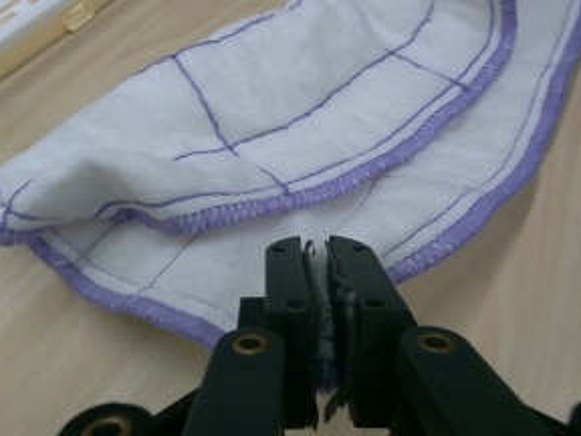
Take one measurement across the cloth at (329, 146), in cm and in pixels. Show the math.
Real span ≈ 23.3 cm
Edges: (30, 246), (574, 66)
Span in the image = √((574 - 30)² + (246 - 66)²) = 573 px
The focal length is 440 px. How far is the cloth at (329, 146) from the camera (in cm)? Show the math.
Distance from the camera = focal length × real span / span in the image = 440 × 23.3 / 573 = 17.9 cm
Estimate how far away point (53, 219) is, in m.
0.13
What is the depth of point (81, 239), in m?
0.15
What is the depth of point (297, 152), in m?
0.17
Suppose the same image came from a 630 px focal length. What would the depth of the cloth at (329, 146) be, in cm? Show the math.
Distance from the camera = focal length × real span / span in the image = 630 × 23.3 / 573 = 25.6 cm
